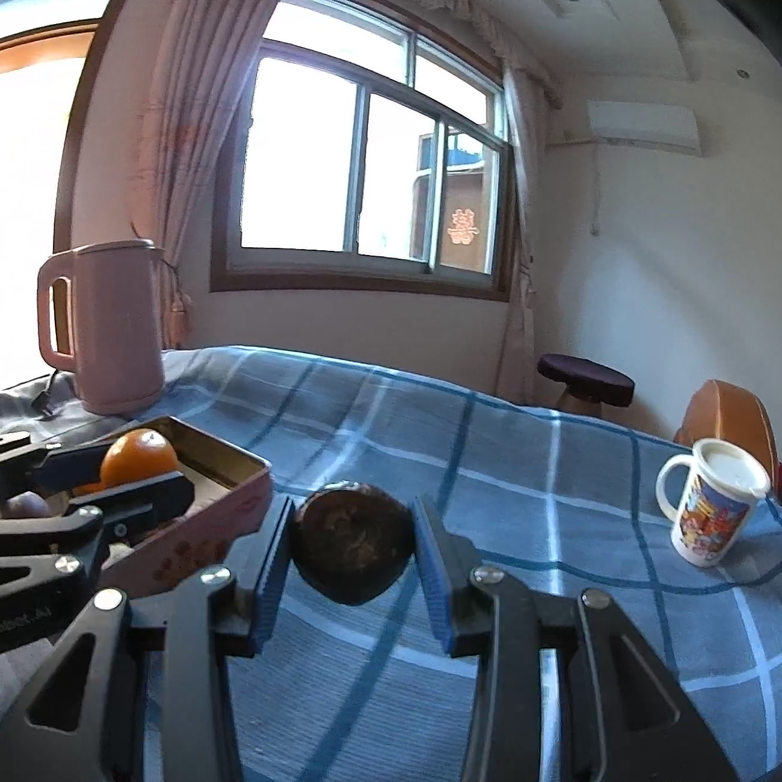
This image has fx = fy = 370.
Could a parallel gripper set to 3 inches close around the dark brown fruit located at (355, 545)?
yes
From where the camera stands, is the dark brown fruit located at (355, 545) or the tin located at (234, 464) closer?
Should be the dark brown fruit.
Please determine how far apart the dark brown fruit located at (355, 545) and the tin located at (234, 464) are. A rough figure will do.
About 0.21 metres.
